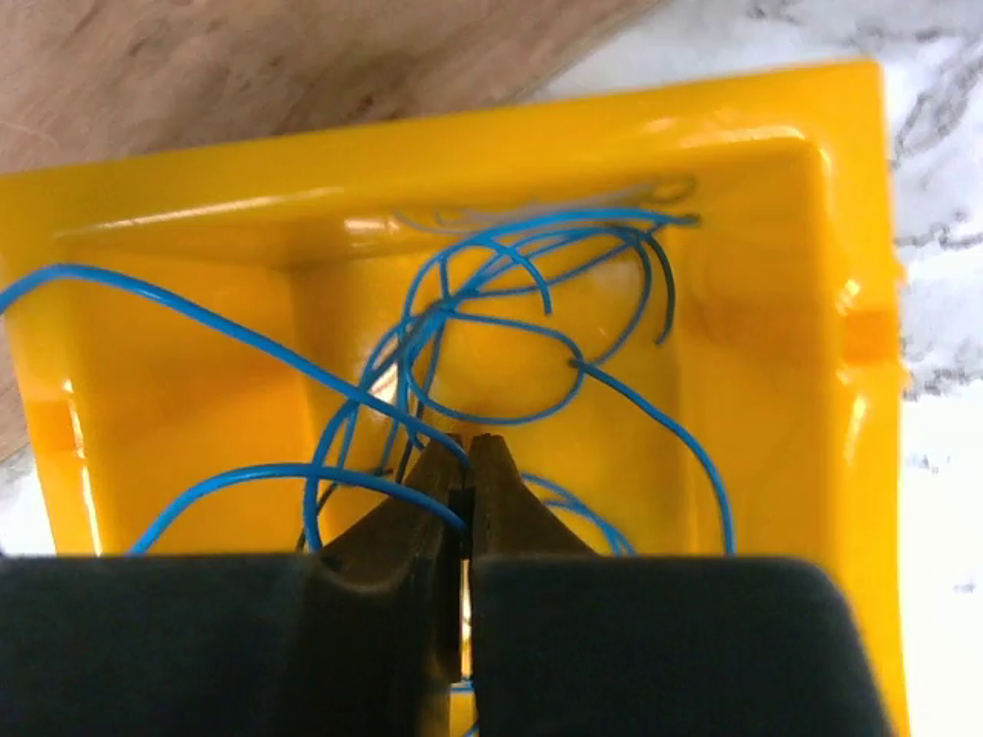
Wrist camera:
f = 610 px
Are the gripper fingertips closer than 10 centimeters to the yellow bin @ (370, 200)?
yes

